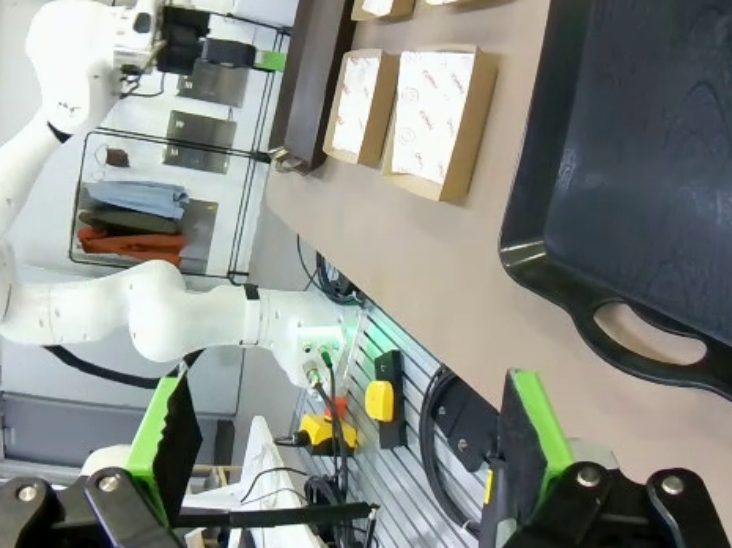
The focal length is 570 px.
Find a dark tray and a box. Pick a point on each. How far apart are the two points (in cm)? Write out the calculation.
Dark tray: pixel (674, 194), depth ≈ 29.8 cm
Box: pixel (444, 81), depth ≈ 52.8 cm
Gap in the image plane ≈ 15.5 cm
Depth gap = 52.8 - 29.8 = 23.0 cm
Straight-line distance = sqrt(gap in the image plane^2 + depth gap^2) = sqrt(15.5^2 + 23.0^2) = 27.7 cm
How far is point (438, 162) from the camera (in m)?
0.520
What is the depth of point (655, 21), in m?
0.317
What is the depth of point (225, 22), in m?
4.005
